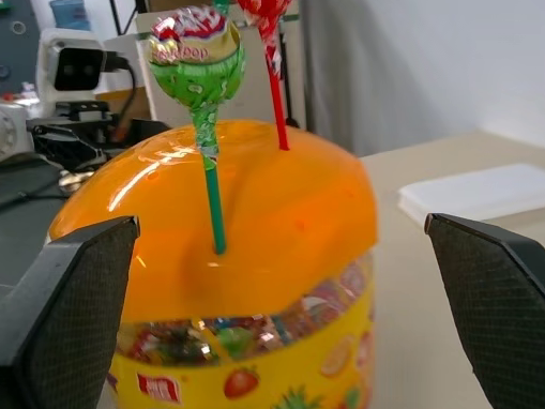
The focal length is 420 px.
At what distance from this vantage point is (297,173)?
0.525ft

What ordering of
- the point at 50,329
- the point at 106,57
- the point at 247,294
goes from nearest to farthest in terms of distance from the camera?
the point at 50,329
the point at 247,294
the point at 106,57

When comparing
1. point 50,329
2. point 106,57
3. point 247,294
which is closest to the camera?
point 50,329

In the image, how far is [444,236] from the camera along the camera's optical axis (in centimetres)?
9.8

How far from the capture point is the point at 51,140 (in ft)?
1.153

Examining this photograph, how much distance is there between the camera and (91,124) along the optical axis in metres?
0.357

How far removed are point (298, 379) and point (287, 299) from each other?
38mm

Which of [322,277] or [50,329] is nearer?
[50,329]

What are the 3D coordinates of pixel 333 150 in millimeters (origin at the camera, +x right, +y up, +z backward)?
(27, 24, -187)

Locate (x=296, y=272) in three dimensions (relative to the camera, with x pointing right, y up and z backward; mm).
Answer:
(8, -22, -137)

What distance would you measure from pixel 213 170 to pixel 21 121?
13.48 inches

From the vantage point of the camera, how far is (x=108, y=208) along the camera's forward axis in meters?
0.146

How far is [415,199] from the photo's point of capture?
21.83 inches

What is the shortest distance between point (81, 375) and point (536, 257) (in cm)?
7.9

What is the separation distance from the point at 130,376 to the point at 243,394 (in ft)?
0.141

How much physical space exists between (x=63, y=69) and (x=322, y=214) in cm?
27.7

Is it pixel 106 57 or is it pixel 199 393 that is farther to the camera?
pixel 106 57

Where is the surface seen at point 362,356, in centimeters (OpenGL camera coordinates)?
(3.8, -6.5, -18.1)

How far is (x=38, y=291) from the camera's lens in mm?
63

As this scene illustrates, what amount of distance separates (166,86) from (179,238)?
0.159 ft

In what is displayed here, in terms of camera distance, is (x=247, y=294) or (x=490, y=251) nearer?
(x=490, y=251)

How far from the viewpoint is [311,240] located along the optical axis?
0.465ft

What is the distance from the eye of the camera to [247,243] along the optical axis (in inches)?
5.28
